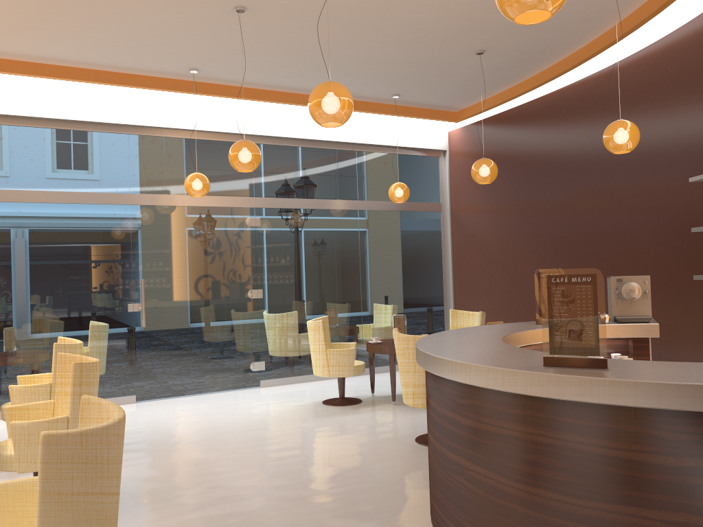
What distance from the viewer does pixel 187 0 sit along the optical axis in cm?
539

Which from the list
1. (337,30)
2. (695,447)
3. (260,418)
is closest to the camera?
(695,447)

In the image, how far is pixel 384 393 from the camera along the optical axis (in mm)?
7725

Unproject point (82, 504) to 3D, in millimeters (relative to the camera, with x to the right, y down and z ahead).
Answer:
(-971, 869, 2200)

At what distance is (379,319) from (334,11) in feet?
16.0

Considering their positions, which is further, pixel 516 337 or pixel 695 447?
pixel 516 337

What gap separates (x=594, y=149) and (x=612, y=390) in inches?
220

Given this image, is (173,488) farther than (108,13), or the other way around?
(108,13)

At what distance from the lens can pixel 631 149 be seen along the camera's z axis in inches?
205

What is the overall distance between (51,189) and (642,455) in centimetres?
704

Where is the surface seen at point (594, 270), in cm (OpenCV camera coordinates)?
(101, 3, 252)

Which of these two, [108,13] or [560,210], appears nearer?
[108,13]

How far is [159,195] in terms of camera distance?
7853mm

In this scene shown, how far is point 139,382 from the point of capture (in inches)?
302

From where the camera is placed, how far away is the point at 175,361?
25.9 ft

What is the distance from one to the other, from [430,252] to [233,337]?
137 inches

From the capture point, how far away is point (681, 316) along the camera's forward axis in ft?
19.6

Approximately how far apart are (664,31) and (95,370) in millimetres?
6132

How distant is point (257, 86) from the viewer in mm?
7897

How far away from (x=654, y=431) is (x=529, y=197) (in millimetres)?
6409

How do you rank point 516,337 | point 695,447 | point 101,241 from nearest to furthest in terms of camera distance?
point 695,447 → point 516,337 → point 101,241

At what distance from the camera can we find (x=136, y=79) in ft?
23.8

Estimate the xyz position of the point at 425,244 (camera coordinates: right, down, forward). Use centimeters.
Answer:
(119, -30, 978)
